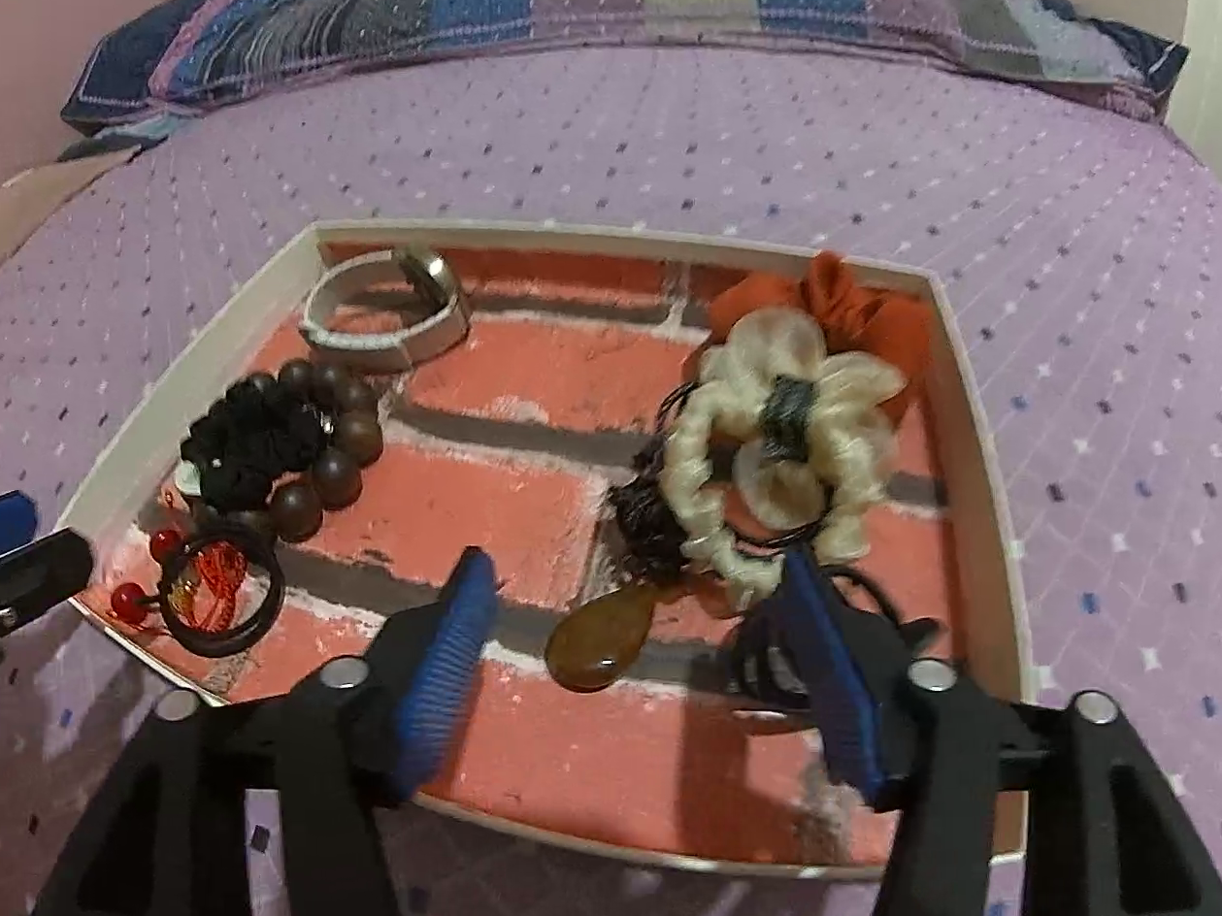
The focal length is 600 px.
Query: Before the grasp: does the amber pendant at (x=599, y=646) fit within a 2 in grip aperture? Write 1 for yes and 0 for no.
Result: 1
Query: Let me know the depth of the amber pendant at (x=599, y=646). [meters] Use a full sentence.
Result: Seen from the camera, the amber pendant at (x=599, y=646) lies at a depth of 0.163 m.
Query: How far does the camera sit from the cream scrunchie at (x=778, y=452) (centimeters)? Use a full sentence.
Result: Looking through the camera, the cream scrunchie at (x=778, y=452) is about 18.3 cm away.
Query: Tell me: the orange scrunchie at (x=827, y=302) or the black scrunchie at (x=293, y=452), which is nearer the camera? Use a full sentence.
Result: For the orange scrunchie at (x=827, y=302) versus the black scrunchie at (x=293, y=452), closer to the camera is the black scrunchie.
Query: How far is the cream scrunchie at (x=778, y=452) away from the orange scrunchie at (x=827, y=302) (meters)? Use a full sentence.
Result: distance from the cream scrunchie at (x=778, y=452) to the orange scrunchie at (x=827, y=302) is roughly 0.084 m
